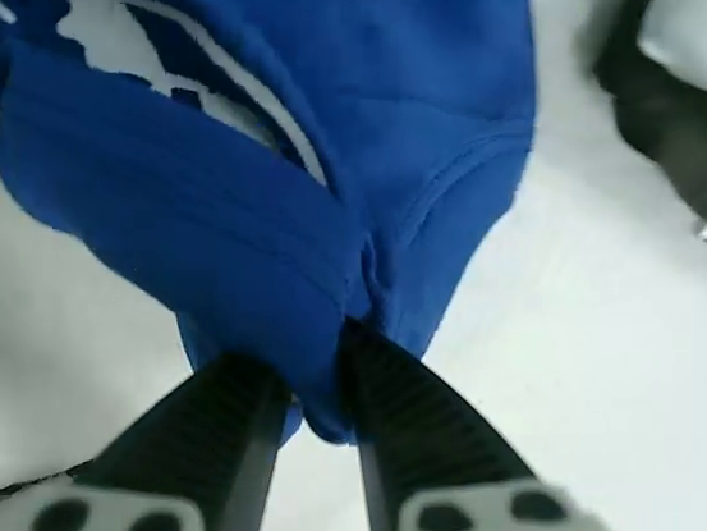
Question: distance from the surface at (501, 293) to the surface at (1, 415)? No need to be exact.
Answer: 20 cm

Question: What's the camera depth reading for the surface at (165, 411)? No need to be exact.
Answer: 10 cm

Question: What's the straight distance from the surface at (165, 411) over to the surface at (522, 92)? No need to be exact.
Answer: 14 cm

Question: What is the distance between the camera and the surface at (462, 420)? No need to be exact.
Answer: 10 cm

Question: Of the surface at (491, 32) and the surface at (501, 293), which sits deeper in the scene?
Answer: the surface at (501, 293)

